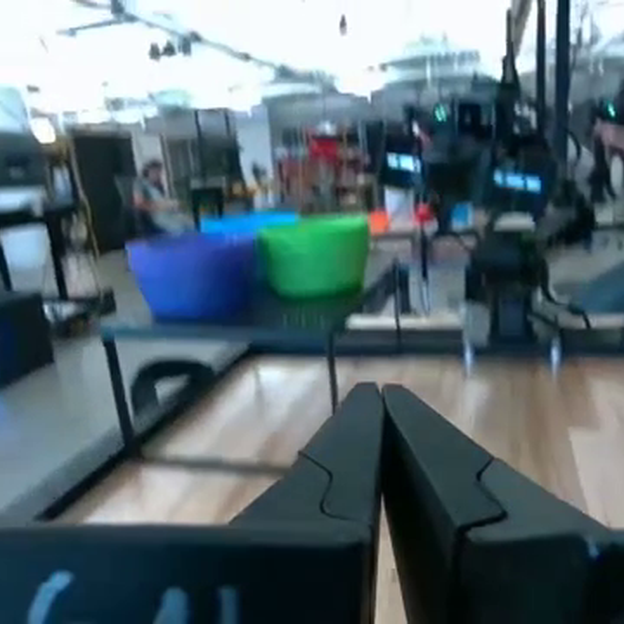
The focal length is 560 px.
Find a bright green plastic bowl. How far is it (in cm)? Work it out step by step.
Pixel: (316, 248)
Edge pixels: (263, 259), (367, 255)
Size in the image = sqrt((367 - 263)^2 + (259 - 255)^2) = 104 px
True size ≈ 10.2 cm
Depth = focal length * true size / size in the image = 560 * 10.2 / 104 = 54.9 cm
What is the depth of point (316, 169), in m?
3.651
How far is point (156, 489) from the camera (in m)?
0.487
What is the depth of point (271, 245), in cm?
53.2
